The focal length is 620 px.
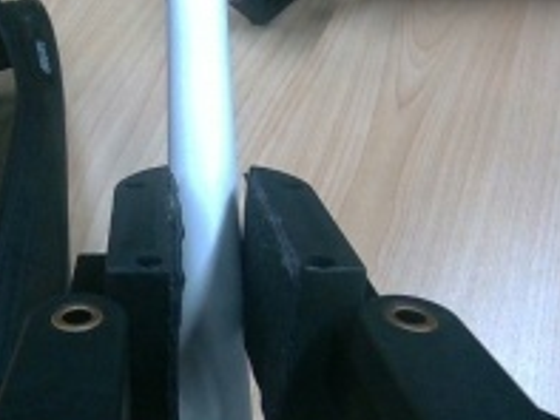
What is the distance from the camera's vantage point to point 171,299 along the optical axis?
0.078 meters

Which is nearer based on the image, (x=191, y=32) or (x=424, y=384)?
(x=424, y=384)

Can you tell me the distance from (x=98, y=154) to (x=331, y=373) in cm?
23.8

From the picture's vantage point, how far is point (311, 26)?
364mm

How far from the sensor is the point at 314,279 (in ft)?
0.257

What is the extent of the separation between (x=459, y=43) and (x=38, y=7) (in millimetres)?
229

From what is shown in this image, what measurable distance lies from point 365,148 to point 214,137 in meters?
0.210

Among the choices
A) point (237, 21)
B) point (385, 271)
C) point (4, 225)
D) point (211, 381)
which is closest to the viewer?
point (211, 381)

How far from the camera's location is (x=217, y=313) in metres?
0.099

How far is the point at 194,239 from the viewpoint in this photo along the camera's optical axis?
0.104 m

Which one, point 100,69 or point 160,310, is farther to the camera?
point 100,69

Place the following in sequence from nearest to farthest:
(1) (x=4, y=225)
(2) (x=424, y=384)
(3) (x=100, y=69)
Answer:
(2) (x=424, y=384)
(1) (x=4, y=225)
(3) (x=100, y=69)

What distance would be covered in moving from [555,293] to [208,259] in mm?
225

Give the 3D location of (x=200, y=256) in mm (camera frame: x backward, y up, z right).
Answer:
(-102, -8, -13)

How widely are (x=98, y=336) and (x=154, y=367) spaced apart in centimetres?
1.3

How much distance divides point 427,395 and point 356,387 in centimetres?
1.6

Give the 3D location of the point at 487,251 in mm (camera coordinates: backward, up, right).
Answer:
(-294, -18, 88)

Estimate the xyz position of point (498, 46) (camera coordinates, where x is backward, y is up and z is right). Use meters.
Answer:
(-0.369, 0.090, 0.117)

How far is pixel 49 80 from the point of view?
0.774 feet

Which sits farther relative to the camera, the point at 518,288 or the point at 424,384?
the point at 518,288

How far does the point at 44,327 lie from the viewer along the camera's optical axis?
6.8 centimetres

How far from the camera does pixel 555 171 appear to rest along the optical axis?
0.324 meters

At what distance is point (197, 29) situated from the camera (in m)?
0.129
